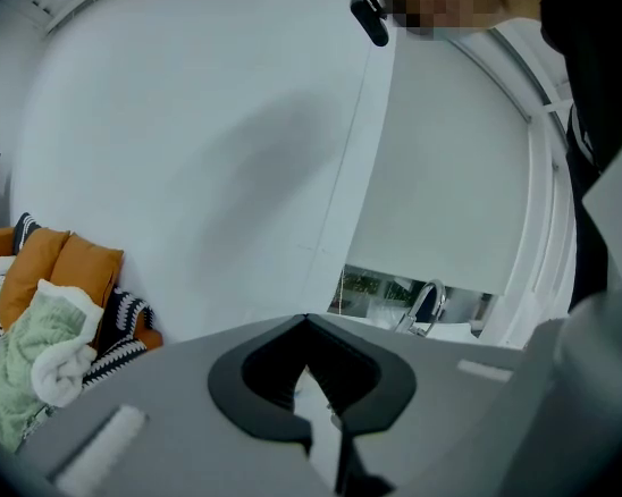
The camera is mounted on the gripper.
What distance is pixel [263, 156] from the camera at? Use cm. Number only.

40.8

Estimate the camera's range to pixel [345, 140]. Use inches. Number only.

16.5

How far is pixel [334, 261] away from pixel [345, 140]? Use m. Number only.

0.351

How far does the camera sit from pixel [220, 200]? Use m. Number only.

0.422

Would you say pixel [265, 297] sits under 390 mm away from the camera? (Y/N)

N

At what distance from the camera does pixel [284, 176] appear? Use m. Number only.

0.427

